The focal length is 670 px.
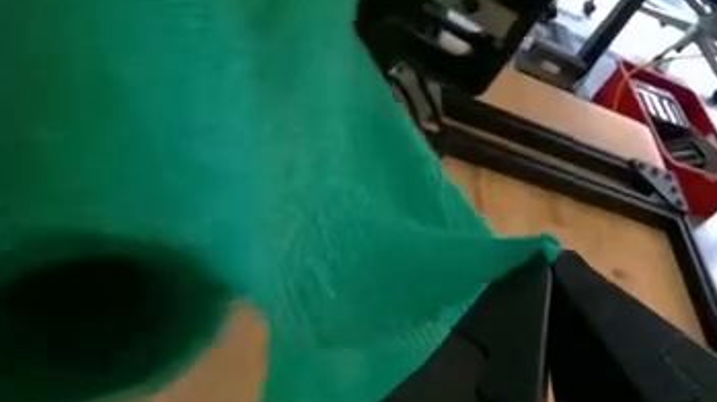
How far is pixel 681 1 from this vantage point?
9.984ft

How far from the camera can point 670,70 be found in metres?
2.930

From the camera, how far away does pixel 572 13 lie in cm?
283.7

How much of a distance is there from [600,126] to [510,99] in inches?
5.27

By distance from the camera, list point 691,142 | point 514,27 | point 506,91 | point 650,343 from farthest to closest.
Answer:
point 691,142, point 506,91, point 514,27, point 650,343

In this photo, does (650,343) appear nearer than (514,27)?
Yes

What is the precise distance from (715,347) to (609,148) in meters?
0.244

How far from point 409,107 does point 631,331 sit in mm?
502

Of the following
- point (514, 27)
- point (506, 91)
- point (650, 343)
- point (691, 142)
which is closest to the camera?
point (650, 343)

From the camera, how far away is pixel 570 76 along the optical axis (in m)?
2.450

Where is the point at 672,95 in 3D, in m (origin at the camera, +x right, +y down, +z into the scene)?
(1.278, -0.430, 2.515)

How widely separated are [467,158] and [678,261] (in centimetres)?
24.9

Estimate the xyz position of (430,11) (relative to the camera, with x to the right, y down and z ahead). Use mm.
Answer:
(22, -57, 195)

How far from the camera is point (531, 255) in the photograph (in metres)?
0.098

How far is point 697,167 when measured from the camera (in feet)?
6.945

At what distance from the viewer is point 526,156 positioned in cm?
61.9

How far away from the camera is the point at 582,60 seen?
2464mm

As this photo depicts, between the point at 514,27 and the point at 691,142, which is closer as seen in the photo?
the point at 514,27

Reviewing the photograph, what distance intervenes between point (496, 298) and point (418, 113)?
1.610 ft

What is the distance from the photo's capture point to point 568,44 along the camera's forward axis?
102.73 inches

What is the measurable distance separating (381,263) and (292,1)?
54 millimetres

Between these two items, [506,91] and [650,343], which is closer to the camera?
[650,343]

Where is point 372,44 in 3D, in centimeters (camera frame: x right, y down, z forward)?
(0.5, -4.5, 19.2)
